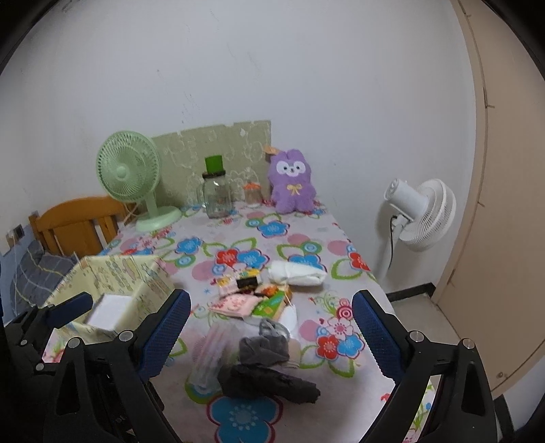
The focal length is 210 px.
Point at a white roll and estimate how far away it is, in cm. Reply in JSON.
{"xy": [296, 274], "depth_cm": 30.1}
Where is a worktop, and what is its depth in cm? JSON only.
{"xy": [300, 238], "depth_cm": 49.6}
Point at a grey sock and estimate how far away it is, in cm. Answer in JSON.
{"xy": [266, 345], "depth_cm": 20.1}
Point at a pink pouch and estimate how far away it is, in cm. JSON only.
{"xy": [233, 303], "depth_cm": 29.6}
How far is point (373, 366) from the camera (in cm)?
20.3
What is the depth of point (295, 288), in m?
0.349
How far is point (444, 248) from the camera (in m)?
0.943
